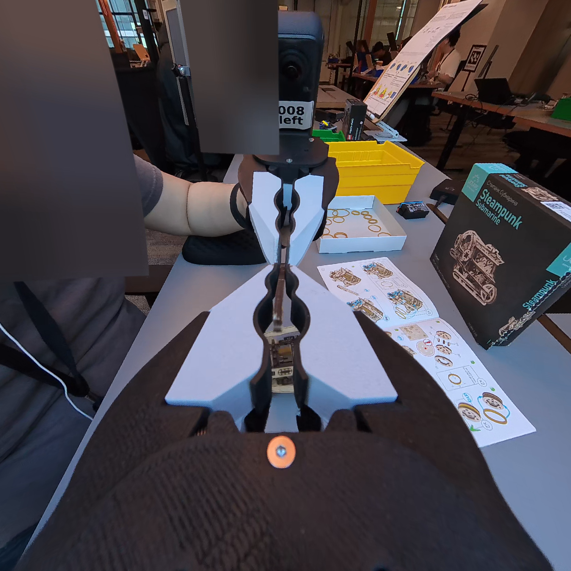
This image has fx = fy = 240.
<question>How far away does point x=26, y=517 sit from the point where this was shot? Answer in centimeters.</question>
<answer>It's about 26.4cm away.</answer>
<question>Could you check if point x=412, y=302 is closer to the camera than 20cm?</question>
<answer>no</answer>
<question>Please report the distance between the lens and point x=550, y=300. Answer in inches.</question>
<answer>It's about 9.9in away.</answer>
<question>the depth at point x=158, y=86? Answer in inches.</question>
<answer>Roughly 41.2in from the viewpoint.</answer>
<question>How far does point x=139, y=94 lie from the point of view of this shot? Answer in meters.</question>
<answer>Point x=139, y=94 sits about 1.073m away.</answer>
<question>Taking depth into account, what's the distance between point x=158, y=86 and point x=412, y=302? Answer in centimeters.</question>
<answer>Somewhere around 135.3cm.</answer>
